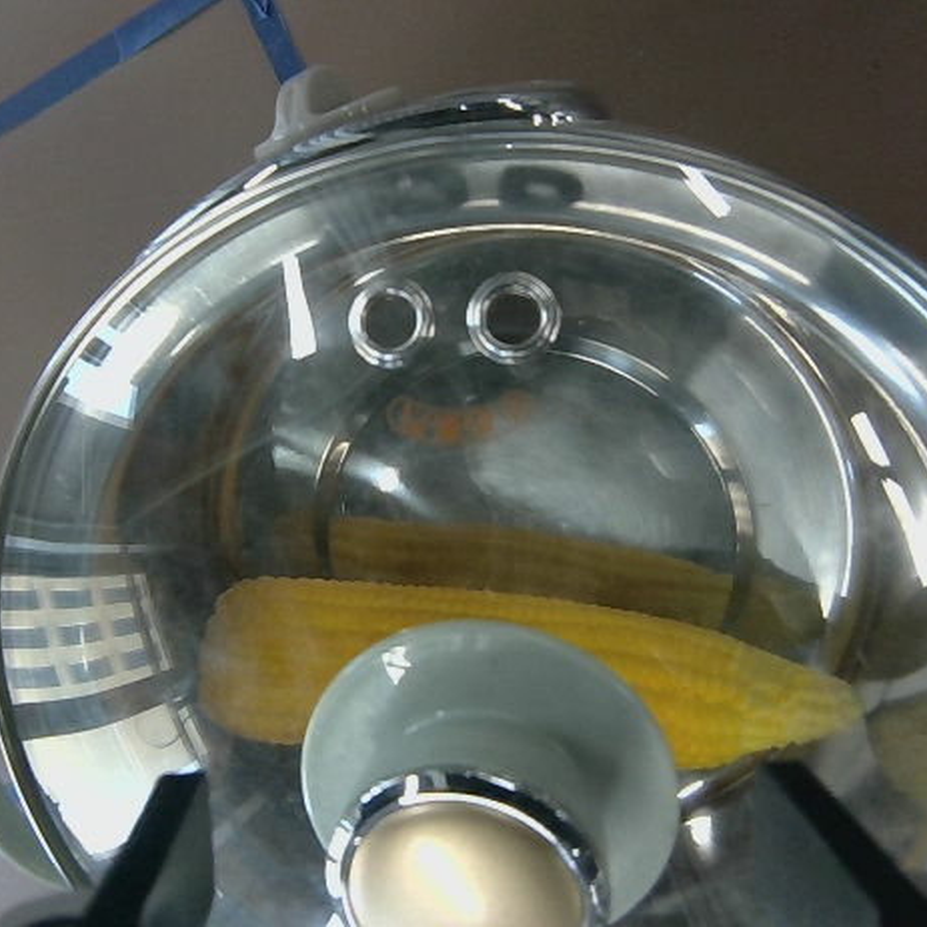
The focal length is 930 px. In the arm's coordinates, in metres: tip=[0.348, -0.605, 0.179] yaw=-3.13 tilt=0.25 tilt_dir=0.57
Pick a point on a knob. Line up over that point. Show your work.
Knob: at (465, 855)
Spot straight below the gripper: (477, 788)
Gap right in the image ≈ 0.002 m
Gap up in the image ≈ 0.008 m (as if seen from straight overhead; perspective puts the point's pixel below the landing spot)
Image right, in the arm's axes = (cos(yaw), sin(yaw)) = (cos(-3.13), sin(-3.13)) = (-1.000, -0.012)
Image up, in the arm's axes = (-sin(yaw), cos(yaw)) = (0.012, -1.000)
Move = gap right · image right + gap up · image up = 0.002 · (-1.000, -0.012) + 0.008 · (0.012, -1.000) = (-0.002, -0.008) m
Goal = tip + move = (0.348, -0.605) + (-0.002, -0.008) = (0.346, -0.613) m
Length of the move = √((-0.002)² + (-0.008)²) = 0.008 m
Already lined up (within 0.02 m)? 0.008 < 0.02, so yes
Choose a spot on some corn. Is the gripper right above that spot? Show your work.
Corn: at (667, 673)
Spot straight below the gripper: (477, 788)
Gap right in the image ≈ 0.037 m
Gap up in the image ≈ -0.018 m (as if seen from straight overhead; perspective puts the point's pixel above the landing spot)
Image right, in the arm's axes = (cos(yaw), sin(yaw)) = (cos(-3.13), sin(-3.13)) = (-1.000, -0.012)
Image up, in the arm's axes = (-sin(yaw), cos(yaw)) = (0.012, -1.000)
Move = gap right · image right + gap up · image up = 0.037 · (-1.000, -0.012) + (-0.018) · (0.012, -1.000) = (-0.037, 0.018) m
Goal = tip + move = (0.348, -0.605) + (-0.037, 0.018) = (0.311, -0.587) m
Length of the move = √((-0.037)² + 0.018²) = 0.041 m
Lined up (within 0.02 m)? 0.041 ≥ 0.02, so no
